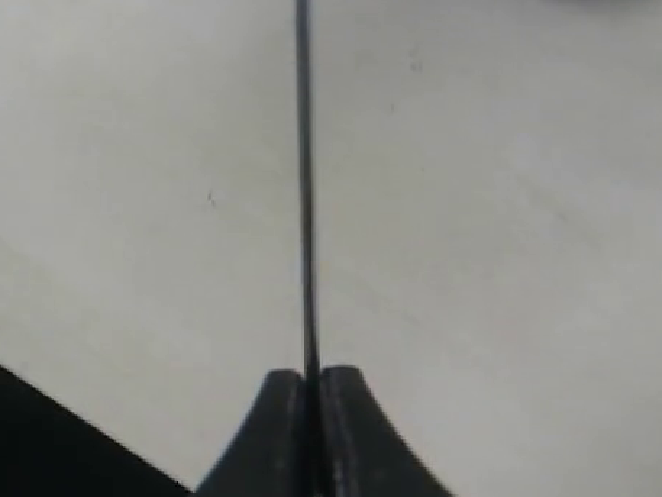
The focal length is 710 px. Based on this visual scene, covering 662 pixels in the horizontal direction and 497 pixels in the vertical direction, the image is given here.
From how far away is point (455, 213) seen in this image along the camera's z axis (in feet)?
0.74

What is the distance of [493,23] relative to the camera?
215 millimetres

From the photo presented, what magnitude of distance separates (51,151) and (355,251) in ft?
0.37

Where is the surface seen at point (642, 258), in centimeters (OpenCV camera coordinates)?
(9.3, 0.3, 21.9)

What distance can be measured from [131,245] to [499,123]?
0.13 meters

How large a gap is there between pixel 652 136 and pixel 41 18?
0.20 metres

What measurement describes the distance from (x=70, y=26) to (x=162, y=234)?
77 mm

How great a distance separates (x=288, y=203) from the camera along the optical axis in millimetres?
236

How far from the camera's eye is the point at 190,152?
0.24 metres

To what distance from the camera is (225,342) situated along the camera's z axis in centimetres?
25.0

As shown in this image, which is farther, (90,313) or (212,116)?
(90,313)

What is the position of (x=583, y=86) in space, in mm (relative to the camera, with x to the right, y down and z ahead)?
(74, -48, 213)

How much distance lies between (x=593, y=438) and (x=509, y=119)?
0.10m

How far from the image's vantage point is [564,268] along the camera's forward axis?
0.733 feet

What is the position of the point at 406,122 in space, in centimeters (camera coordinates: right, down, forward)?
(2.4, -4.0, 22.5)

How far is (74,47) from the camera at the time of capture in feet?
0.79

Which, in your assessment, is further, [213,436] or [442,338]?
[213,436]

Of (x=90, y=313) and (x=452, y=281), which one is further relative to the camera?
(x=90, y=313)

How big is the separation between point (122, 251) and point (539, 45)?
6.04 inches

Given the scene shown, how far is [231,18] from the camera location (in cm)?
22.9

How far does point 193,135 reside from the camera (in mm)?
238
